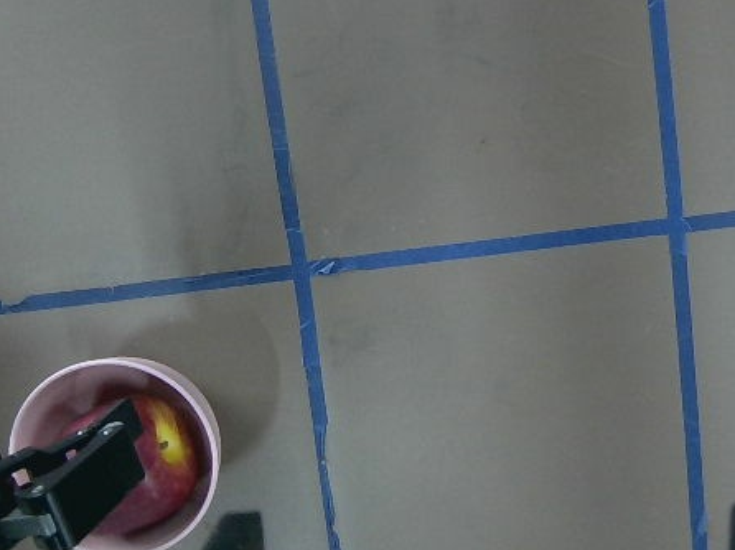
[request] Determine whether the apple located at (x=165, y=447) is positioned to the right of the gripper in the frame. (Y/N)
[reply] N.
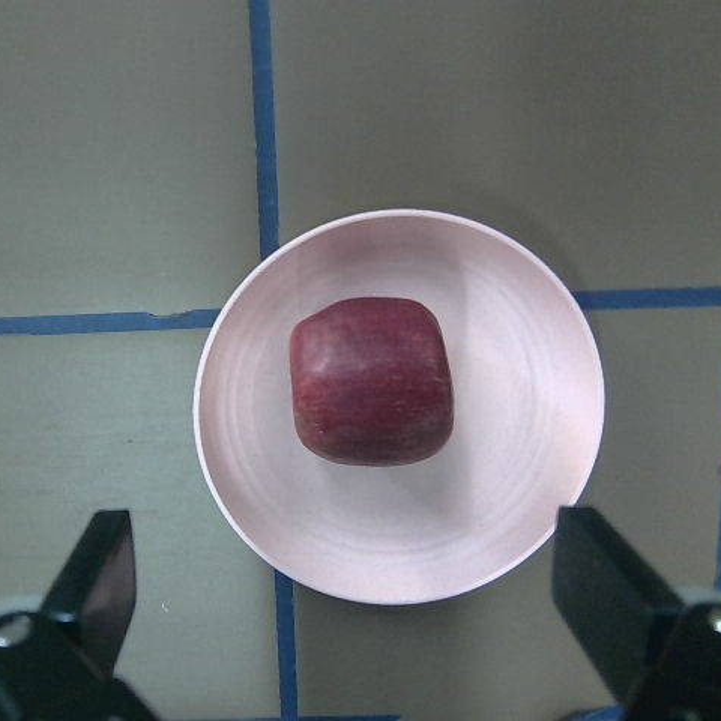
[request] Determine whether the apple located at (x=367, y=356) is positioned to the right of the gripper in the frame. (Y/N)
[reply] Y.
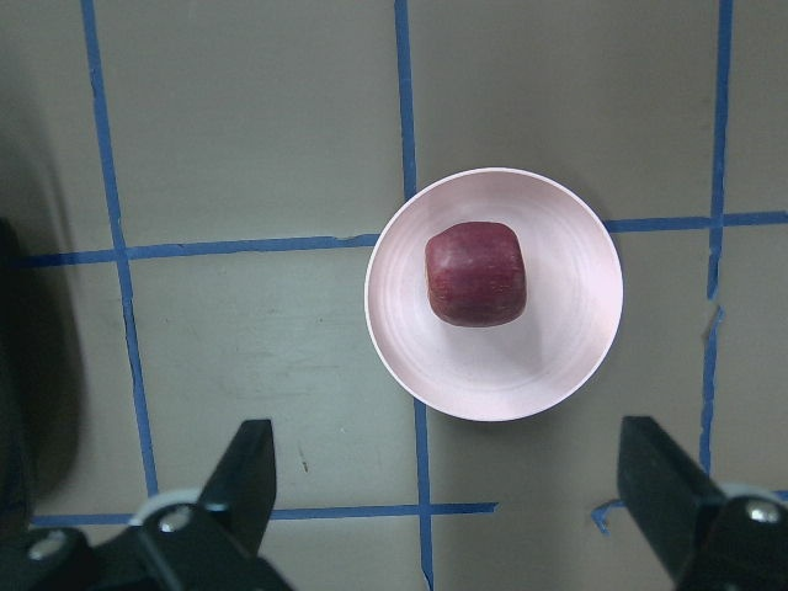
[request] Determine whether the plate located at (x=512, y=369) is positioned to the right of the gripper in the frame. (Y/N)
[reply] Y.
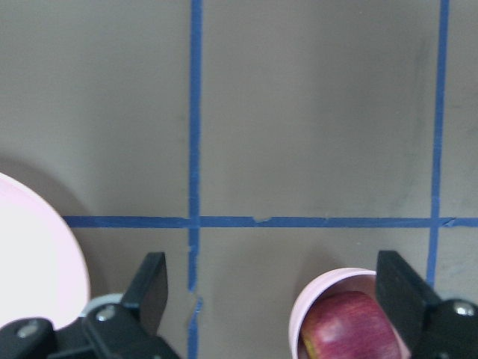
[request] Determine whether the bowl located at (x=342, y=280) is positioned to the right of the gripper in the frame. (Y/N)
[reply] Y.
